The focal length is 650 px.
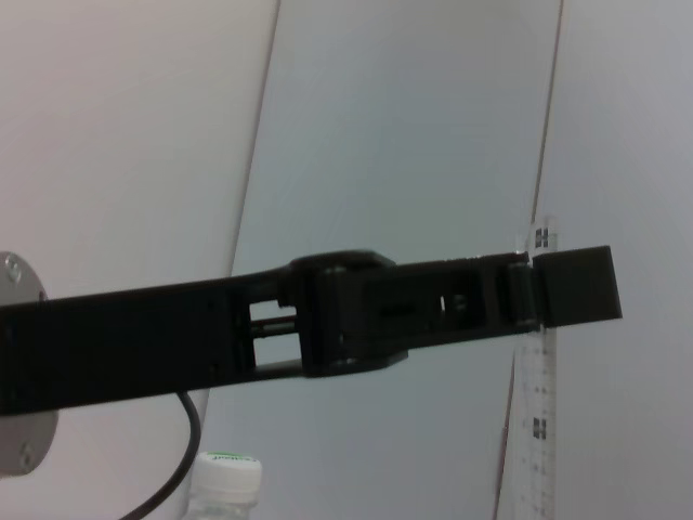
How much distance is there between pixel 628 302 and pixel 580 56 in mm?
212

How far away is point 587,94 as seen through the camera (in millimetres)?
532

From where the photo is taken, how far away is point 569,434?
0.470 m

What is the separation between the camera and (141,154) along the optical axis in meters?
0.744

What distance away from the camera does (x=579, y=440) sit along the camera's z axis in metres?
0.463

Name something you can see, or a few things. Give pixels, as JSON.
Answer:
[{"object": "clear ruler", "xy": [536, 379]}]

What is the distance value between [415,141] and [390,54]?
11.7 cm

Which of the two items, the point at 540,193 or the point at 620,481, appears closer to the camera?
the point at 620,481

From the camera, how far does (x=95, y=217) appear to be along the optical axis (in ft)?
2.331

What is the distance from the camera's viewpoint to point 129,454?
73.7cm

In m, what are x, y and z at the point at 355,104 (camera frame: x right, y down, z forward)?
(0.002, -0.173, 0.724)

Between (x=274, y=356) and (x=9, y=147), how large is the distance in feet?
1.118

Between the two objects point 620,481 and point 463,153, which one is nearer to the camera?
point 620,481

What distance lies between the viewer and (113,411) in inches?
28.43

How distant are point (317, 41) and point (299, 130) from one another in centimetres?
11.2

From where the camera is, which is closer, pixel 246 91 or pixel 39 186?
pixel 39 186

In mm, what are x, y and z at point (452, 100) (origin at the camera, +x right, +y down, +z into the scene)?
(94, -155, 630)

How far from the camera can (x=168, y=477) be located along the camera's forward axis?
77.0cm
